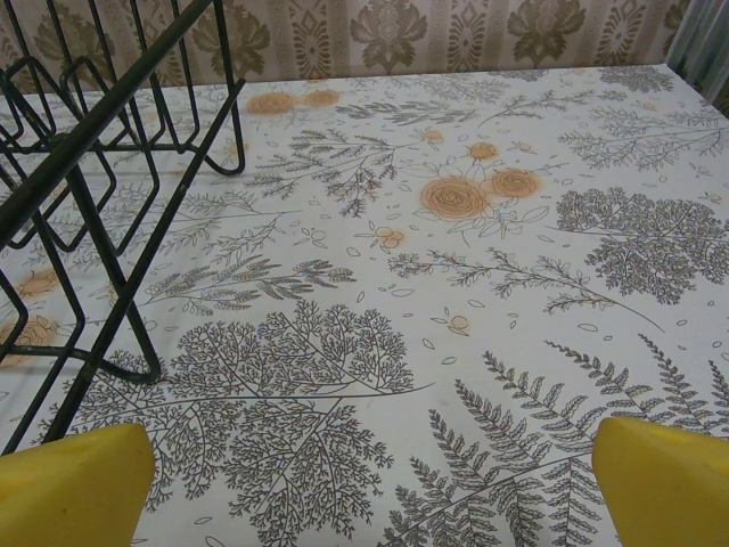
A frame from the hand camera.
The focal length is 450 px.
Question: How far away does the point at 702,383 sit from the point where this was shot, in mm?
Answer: 185 mm

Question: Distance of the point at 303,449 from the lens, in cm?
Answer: 17.2 cm

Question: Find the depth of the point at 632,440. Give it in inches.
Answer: 3.2 in

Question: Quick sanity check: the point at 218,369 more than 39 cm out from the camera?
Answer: nope

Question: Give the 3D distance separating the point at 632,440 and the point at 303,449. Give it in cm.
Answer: 12.3 cm

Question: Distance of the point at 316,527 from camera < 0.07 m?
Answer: nope

